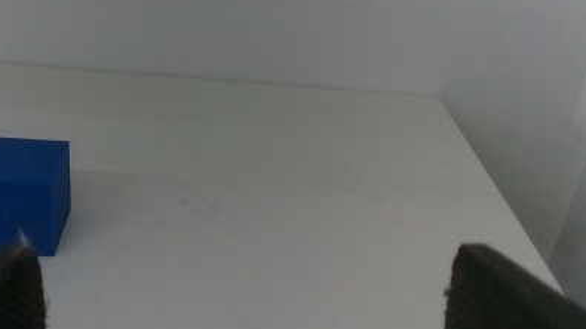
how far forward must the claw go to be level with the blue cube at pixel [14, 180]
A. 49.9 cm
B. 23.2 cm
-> B
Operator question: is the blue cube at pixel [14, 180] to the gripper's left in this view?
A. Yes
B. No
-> A
